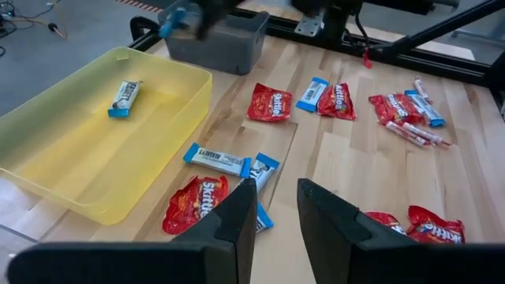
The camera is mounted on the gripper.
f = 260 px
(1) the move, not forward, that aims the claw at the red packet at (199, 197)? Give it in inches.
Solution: 3.1 left / 4.5 down
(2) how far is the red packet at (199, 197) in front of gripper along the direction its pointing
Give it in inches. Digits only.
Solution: 7.0
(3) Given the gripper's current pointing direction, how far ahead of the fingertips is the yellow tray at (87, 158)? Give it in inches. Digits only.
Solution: 9.0
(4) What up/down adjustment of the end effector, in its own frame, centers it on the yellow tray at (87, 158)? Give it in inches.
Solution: 3.3 down
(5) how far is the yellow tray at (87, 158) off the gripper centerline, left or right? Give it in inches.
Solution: 9.6 left
